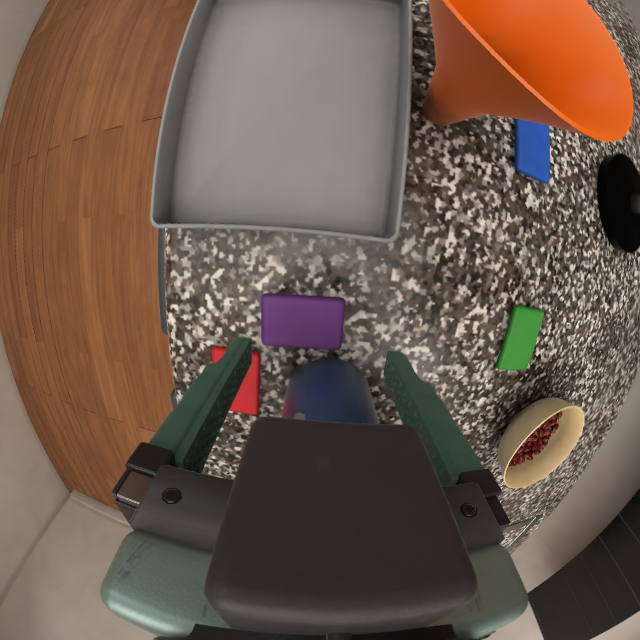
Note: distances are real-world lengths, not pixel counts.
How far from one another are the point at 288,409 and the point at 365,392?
5.4 cm

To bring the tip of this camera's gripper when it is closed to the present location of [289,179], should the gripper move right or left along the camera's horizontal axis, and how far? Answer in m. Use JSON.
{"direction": "left", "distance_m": 0.020}

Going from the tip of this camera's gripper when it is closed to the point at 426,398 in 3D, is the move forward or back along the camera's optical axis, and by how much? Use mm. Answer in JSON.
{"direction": "back", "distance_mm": 53}

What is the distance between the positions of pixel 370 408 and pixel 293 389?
0.055 m

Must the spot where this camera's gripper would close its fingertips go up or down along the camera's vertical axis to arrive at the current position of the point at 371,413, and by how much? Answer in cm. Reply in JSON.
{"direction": "down", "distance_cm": 3.5}

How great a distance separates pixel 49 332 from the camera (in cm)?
122.8

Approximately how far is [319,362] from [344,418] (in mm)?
69

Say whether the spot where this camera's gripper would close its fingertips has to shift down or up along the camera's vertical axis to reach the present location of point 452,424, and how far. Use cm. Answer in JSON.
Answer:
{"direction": "down", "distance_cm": 1.9}

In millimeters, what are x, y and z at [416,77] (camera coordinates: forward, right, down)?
(146, 72, -181)

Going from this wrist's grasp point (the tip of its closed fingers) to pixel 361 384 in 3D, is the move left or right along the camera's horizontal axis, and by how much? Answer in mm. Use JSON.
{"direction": "right", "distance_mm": 30}

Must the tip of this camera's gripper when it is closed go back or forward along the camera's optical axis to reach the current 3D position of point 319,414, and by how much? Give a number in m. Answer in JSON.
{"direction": "back", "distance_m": 0.019}

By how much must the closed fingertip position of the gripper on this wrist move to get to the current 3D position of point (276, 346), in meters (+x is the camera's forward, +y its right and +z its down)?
(0.045, -0.033, -0.002)

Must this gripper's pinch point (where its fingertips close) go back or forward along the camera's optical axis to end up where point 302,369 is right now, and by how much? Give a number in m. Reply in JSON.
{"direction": "forward", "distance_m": 0.043}

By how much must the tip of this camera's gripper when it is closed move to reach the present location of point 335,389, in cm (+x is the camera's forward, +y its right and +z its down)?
(0.5, 1.0, 2.1)

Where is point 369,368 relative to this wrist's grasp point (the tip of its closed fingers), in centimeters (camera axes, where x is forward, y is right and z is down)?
(5.1, 4.0, 1.6)

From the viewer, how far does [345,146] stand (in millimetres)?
164

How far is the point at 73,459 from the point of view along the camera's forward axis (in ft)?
5.295

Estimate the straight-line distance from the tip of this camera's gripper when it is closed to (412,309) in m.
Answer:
0.084

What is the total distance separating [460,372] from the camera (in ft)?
0.723

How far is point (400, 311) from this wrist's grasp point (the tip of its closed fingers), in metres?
0.076
